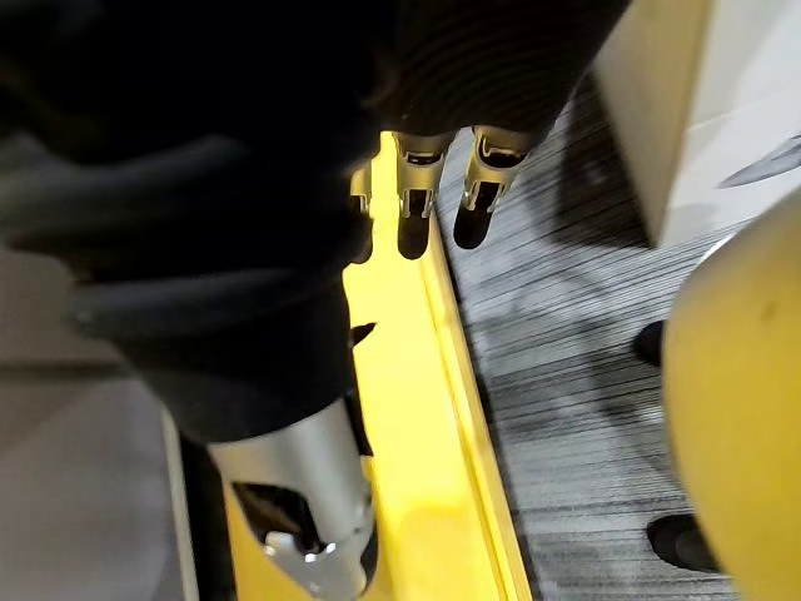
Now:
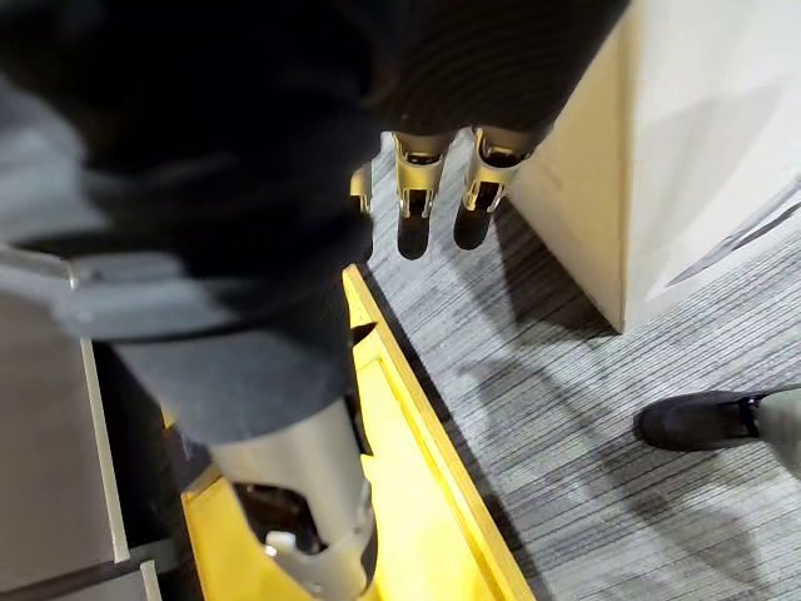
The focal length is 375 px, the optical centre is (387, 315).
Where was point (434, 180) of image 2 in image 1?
on the gripper
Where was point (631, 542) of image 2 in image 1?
[593, 432]
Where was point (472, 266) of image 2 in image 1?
hidden
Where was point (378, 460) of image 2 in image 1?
[391, 308]
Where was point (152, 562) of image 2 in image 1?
hidden
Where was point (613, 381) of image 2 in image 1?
[629, 293]
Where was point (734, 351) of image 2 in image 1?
hidden
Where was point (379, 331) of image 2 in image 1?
hidden
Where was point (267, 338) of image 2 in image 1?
on the gripper
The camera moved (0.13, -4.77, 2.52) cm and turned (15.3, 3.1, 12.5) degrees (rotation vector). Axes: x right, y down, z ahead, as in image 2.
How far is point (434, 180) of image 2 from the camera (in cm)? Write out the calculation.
Same point in image 1: it moves with the camera, so can't triangulate
Depth by eye ≈ 14.0 cm
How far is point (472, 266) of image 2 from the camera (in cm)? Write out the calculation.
Same point in image 1: hidden, so can't triangulate
Depth by eye ≈ 59.3 cm
